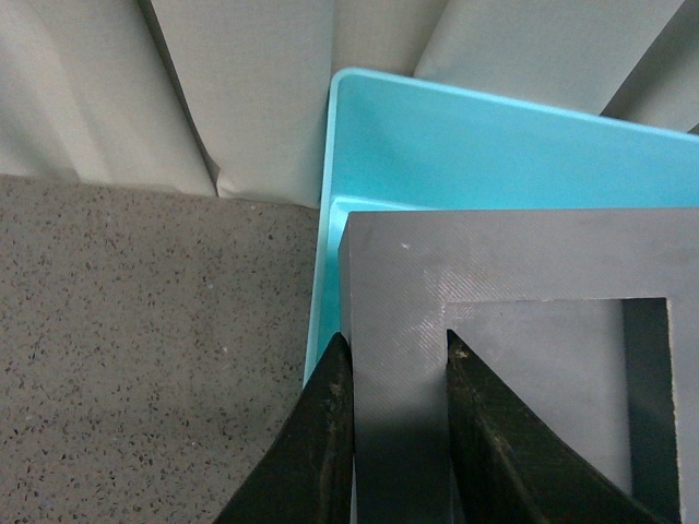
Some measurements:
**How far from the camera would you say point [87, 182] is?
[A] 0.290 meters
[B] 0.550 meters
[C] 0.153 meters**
A

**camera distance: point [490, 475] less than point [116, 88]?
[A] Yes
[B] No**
A

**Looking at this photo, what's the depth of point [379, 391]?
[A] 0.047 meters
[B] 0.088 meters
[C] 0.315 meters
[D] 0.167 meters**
B

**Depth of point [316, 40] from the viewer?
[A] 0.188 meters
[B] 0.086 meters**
A

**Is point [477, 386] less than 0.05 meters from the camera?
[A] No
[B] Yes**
A

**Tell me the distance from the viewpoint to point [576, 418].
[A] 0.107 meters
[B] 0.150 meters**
A

